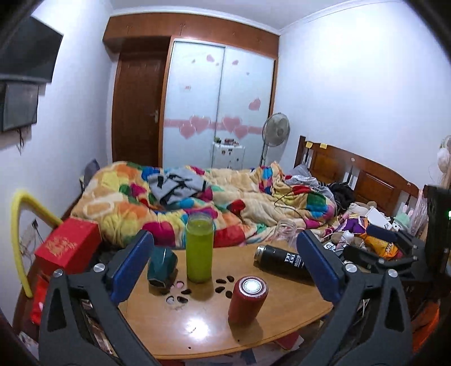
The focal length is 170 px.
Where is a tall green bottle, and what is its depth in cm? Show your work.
Location: (199, 250)
Endpoints: (185, 247), (213, 247)
Size in pixels = 213 - 185 = 28 px
Actual size ≈ 6.2 cm
Depth = focal length × actual size / size in pixels = 170 × 6.2 / 28 = 37.6 cm
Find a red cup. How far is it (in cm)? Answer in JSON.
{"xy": [248, 300], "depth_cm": 23.4}
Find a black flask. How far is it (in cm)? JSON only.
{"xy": [282, 260], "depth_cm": 42.7}
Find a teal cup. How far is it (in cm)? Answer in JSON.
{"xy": [162, 267], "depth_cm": 35.3}
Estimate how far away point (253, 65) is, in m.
2.076
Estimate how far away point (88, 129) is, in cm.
165.4
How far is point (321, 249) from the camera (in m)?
0.088
